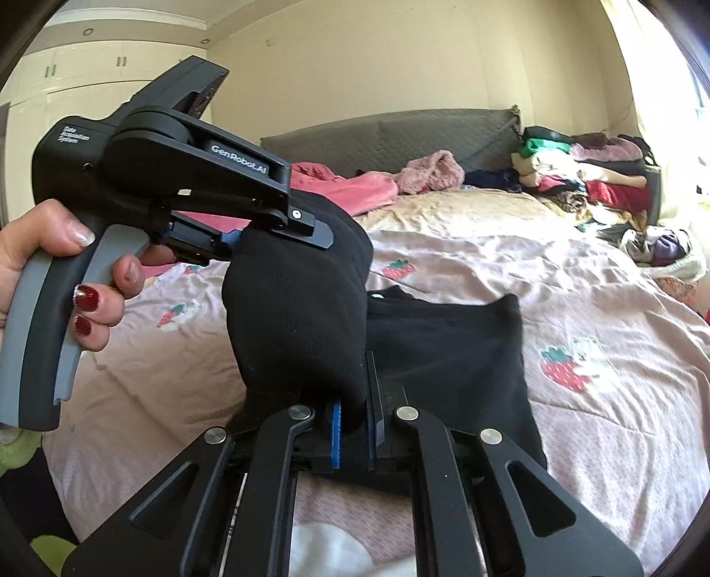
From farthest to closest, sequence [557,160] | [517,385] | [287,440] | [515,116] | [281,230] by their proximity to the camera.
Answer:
1. [515,116]
2. [557,160]
3. [517,385]
4. [281,230]
5. [287,440]

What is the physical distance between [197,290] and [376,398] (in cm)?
50.6

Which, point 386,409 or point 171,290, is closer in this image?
point 386,409

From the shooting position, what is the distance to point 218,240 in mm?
166

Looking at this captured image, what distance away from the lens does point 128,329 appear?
0.382m

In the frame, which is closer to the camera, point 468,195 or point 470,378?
point 470,378

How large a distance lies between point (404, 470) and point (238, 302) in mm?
80

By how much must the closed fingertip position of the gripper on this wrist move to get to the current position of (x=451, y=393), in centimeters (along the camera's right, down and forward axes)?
(6.4, 3.1, 3.5)

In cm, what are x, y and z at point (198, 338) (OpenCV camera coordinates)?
(-21.6, 6.5, 33.5)

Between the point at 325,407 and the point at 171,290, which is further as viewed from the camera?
the point at 171,290

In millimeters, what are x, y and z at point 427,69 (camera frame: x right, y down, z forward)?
(607, -1815, 1606)

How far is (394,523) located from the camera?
0.114 m

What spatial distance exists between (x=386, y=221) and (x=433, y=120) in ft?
4.574

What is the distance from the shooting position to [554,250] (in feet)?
1.360

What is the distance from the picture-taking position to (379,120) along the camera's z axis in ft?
5.951

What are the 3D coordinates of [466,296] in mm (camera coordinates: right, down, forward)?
(150, 6, 339)

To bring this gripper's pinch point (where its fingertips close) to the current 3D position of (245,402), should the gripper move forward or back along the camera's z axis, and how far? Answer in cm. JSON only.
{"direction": "forward", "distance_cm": 8.5}

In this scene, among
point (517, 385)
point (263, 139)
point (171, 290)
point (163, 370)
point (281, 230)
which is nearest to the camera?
point (281, 230)

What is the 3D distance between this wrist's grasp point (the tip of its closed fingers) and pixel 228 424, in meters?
0.147

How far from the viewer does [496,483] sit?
0.147ft

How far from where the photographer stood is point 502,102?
1.527 metres

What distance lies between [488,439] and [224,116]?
10.709 feet

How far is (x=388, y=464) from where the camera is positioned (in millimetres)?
63

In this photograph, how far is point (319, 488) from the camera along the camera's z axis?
0.468 feet

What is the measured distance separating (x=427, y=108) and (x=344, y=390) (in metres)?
2.332

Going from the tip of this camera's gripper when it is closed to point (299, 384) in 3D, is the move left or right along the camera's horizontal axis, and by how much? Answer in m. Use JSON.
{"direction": "left", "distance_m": 0.020}

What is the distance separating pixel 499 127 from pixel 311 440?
7.029 ft
